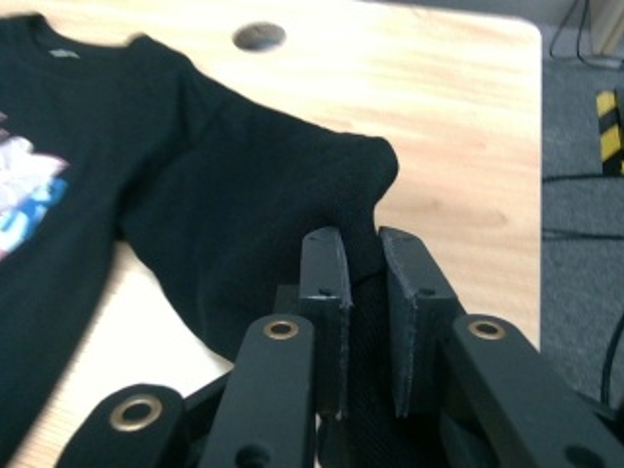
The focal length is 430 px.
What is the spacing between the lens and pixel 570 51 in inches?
52.03

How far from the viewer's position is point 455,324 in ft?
0.234

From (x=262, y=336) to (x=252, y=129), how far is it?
24.6cm

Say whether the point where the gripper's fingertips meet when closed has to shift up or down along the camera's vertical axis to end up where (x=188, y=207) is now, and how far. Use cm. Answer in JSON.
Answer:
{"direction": "up", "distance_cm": 2.3}

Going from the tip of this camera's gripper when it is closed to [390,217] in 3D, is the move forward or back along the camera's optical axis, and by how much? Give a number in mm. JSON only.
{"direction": "forward", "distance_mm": 157}

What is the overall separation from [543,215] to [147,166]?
98.9cm

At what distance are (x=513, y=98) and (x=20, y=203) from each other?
36.8 centimetres

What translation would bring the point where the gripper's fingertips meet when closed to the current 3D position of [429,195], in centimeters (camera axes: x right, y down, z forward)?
(6.6, -3.1, 16.5)

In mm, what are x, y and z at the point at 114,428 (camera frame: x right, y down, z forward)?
(-24, 24, 52)

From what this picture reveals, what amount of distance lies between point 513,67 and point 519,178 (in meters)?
0.126

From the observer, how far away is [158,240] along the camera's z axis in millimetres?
257

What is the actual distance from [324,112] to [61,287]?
0.706ft

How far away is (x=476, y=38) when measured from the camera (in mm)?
376

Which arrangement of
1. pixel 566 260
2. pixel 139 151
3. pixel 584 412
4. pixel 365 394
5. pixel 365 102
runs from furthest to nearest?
pixel 566 260
pixel 365 102
pixel 139 151
pixel 365 394
pixel 584 412

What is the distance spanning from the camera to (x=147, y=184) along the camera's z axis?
0.934ft

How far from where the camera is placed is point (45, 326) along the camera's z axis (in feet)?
0.748

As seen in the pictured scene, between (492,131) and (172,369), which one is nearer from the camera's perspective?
(172,369)

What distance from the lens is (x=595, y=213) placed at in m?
1.006

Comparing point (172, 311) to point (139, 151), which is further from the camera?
point (139, 151)

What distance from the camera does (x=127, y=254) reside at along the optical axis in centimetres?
26.5

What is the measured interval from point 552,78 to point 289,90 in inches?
49.42

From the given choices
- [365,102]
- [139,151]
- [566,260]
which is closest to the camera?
[139,151]

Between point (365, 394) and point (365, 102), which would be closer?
point (365, 394)

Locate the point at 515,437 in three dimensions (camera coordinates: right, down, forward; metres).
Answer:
(0.024, 0.024, 0.049)

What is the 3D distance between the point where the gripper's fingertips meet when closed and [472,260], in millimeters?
159

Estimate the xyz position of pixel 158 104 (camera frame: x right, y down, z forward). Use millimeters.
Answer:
(-119, -102, 333)

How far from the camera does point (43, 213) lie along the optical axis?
0.280 meters
